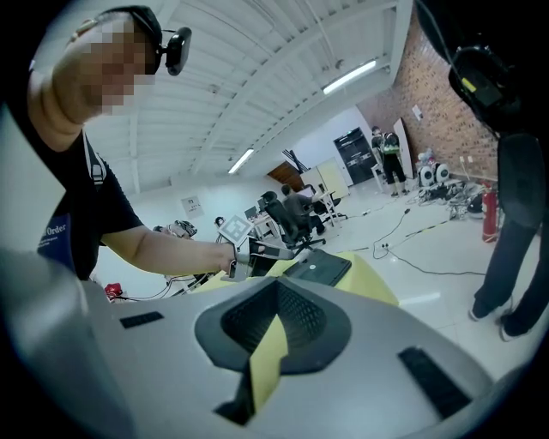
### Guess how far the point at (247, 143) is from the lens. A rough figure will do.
~347 cm.

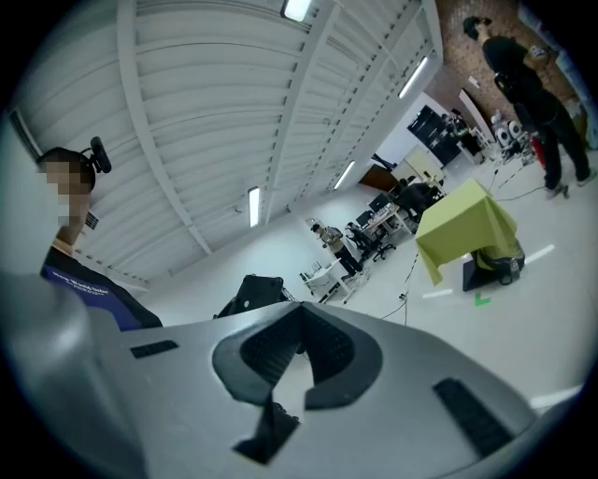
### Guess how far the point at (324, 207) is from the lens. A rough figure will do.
~490 cm.

